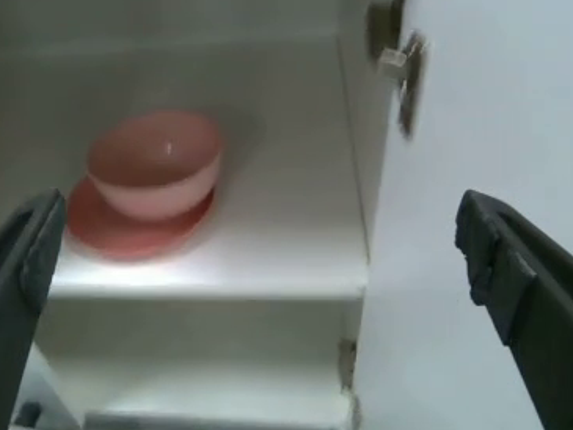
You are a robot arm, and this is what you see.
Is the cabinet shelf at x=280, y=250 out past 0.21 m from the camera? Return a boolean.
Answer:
True
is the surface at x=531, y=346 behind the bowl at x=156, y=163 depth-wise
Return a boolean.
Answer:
False
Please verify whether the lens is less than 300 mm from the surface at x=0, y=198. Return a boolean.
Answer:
False
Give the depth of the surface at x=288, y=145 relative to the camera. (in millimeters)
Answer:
597 mm
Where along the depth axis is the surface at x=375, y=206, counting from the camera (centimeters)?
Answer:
42.6 cm
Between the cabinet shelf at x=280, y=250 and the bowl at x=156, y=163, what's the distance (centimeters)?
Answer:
17.6 cm
